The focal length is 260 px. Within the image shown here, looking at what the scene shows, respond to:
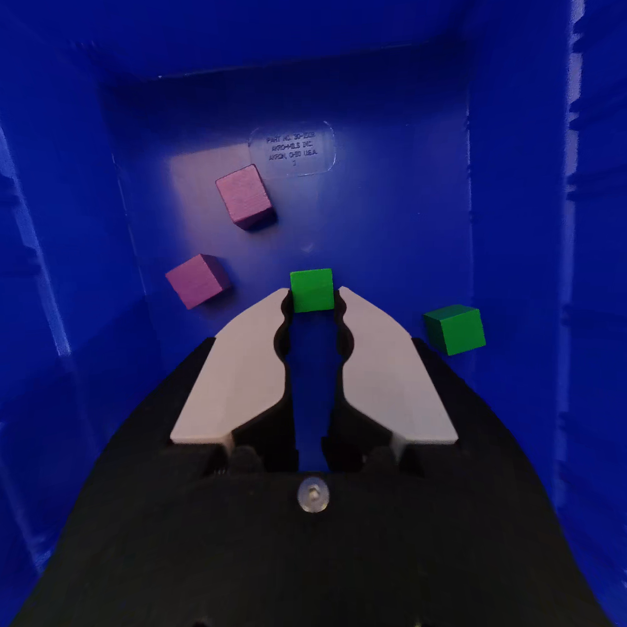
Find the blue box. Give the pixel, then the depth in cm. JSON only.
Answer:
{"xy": [68, 203], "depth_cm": 10.8}

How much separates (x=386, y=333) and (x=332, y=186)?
89 mm

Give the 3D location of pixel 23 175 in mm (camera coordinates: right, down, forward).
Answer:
(-103, -49, 93)

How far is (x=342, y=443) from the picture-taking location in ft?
0.53

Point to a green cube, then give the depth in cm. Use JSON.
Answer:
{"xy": [311, 290], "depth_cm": 13.0}

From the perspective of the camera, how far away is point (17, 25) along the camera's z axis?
0.317 feet

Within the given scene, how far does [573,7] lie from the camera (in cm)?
8.6

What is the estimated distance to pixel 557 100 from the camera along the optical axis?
0.09 m

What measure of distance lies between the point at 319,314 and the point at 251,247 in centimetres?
5.4

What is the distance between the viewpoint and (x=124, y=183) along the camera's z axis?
5.39 inches

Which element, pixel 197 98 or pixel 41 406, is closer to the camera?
pixel 41 406

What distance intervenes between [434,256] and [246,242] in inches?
4.14

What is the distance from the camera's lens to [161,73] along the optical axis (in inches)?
5.06

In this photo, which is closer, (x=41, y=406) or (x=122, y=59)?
(x=41, y=406)

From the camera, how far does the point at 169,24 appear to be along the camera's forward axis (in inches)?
4.21

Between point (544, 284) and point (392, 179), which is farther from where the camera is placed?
point (392, 179)

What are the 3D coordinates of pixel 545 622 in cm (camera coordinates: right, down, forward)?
(3.2, 4.2, 3.6)

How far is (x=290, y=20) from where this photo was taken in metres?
0.11

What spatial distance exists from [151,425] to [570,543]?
176mm
